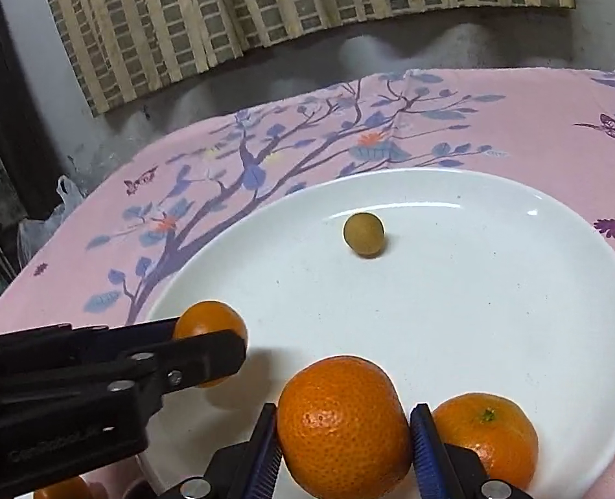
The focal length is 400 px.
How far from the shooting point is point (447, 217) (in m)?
0.251

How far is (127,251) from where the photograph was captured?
0.388 metres

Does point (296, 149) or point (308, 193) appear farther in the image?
point (296, 149)

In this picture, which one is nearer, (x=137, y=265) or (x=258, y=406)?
(x=258, y=406)

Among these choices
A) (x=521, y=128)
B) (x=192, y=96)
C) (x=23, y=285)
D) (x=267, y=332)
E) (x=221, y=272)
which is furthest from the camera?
(x=192, y=96)

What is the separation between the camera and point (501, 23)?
79.2 cm

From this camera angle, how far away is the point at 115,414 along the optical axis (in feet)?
0.272

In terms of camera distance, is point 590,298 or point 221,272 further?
point 221,272

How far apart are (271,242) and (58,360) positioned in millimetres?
167

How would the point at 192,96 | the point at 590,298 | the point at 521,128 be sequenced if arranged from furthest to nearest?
the point at 192,96 > the point at 521,128 > the point at 590,298

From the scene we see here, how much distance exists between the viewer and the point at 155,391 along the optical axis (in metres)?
0.113

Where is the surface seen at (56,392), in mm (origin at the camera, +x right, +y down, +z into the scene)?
(-69, 35, 86)

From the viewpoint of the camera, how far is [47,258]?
1.538ft

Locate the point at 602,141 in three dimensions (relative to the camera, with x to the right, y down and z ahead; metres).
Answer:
(0.274, -0.117, 0.296)

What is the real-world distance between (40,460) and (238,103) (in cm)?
117.9

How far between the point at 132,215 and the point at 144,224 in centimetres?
5.3

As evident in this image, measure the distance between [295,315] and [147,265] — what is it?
187 millimetres

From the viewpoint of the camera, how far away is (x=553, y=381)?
14.1 centimetres

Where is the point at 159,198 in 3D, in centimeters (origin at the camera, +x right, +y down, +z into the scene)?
(-18.4, -6.8, 47.3)

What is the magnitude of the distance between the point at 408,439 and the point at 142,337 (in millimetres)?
123

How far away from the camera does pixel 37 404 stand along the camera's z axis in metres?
0.077

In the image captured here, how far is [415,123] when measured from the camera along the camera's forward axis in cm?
41.2

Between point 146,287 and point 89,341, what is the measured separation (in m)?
0.171
